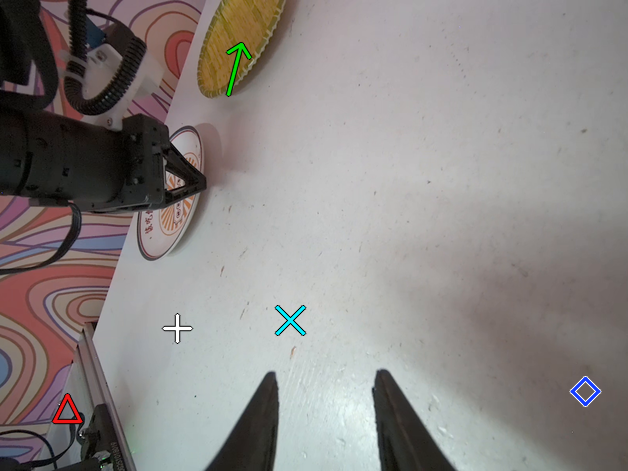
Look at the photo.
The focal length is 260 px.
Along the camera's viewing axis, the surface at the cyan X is 21 cm out.
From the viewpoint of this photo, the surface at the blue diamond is 10 cm away.
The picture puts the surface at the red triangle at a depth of 48 cm.
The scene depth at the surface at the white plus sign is 31 cm.
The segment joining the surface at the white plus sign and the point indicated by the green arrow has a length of 34 cm.
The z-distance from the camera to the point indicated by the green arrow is 35 cm.
